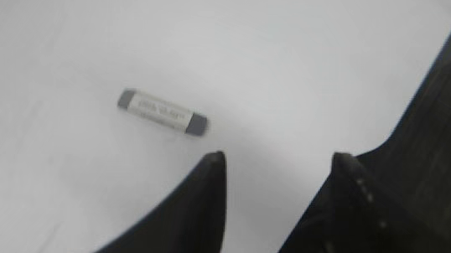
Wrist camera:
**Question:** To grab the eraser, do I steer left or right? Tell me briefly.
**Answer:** I'm going with left.

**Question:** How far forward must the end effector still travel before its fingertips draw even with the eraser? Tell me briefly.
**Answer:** The eraser is 16.7 centimeters ahead.

